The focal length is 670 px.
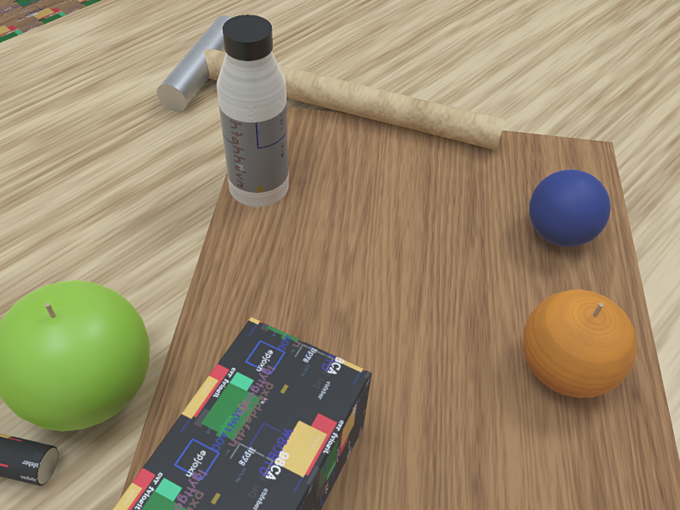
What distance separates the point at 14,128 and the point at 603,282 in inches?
18.41

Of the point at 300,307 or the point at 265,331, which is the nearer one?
the point at 265,331

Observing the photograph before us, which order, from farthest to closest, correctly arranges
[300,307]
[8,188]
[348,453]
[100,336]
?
[8,188]
[300,307]
[348,453]
[100,336]

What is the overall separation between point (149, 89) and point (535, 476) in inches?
17.09

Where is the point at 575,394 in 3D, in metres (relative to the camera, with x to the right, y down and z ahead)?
(0.135, 0.080, 0.383)

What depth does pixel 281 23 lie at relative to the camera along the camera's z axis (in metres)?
0.651

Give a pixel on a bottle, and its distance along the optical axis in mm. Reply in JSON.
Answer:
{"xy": [253, 113], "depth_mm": 427}

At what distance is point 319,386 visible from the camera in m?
0.330

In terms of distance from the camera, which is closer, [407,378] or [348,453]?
[348,453]

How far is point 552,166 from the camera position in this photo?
0.536 m

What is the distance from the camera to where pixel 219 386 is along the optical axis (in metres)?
0.328

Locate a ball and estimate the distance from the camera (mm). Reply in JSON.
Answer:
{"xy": [569, 207], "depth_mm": 443}

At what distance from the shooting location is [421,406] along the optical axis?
1.304 ft

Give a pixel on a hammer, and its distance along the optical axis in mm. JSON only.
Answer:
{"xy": [331, 96], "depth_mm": 550}

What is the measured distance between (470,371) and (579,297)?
0.263ft

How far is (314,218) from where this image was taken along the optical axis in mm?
490

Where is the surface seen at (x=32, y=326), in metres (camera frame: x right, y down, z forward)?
(-0.155, 0.036, 0.336)

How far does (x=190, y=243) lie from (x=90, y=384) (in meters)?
0.155

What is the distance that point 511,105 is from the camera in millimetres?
585

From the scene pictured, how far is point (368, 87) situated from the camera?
1.802ft
